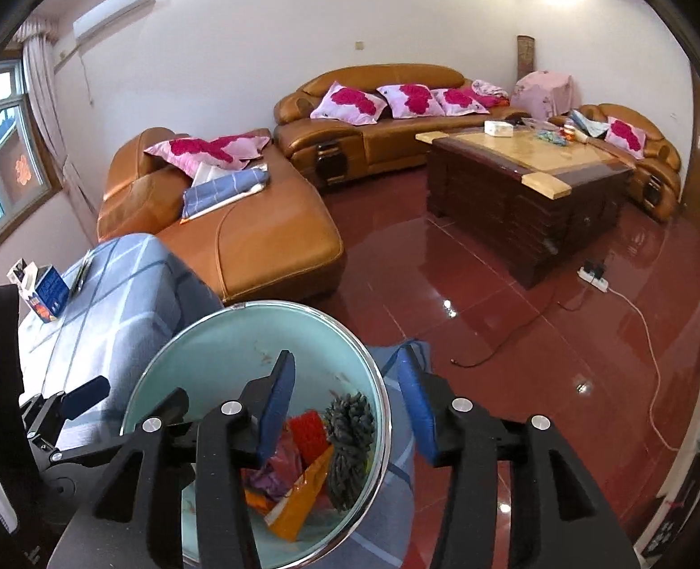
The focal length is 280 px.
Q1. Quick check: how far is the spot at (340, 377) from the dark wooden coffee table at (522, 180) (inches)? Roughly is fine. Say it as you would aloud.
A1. thirty-five inches

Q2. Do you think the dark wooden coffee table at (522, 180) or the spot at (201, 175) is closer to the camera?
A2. the dark wooden coffee table at (522, 180)

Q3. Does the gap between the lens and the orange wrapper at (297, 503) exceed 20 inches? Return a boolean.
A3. false

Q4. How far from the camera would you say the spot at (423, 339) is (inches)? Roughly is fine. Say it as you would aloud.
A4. thirty-five inches

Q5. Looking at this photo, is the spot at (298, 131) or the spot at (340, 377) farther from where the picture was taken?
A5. the spot at (298, 131)

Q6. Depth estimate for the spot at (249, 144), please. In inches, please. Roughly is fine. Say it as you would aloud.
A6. sixty-one inches

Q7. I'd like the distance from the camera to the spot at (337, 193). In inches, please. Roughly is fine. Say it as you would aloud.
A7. seventy inches

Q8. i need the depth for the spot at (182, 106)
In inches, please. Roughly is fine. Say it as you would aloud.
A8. sixty-seven inches

